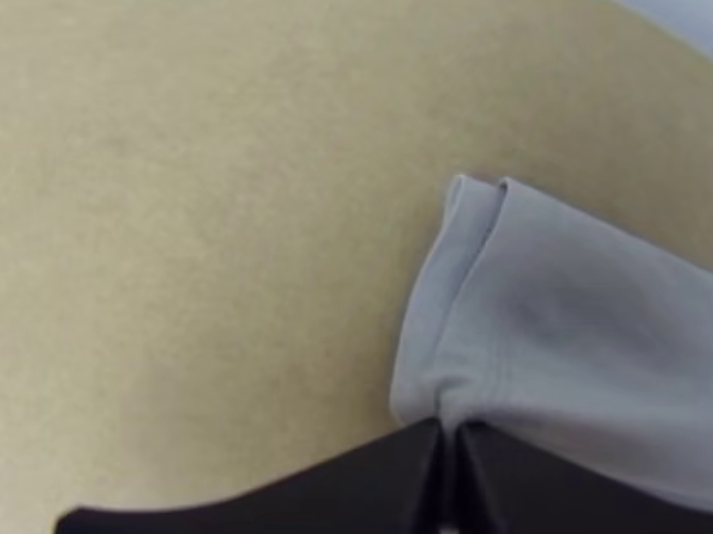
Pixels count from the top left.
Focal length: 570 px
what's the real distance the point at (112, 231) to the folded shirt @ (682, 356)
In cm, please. Just about 19.2 centimeters.
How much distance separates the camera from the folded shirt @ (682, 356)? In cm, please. Maybe 17.5 centimeters.
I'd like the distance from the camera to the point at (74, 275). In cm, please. 14.6 centimeters.
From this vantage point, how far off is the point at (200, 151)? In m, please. That's 0.170 meters.
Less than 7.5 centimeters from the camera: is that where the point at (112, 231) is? No.
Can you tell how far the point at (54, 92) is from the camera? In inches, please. Maybe 6.6 inches.
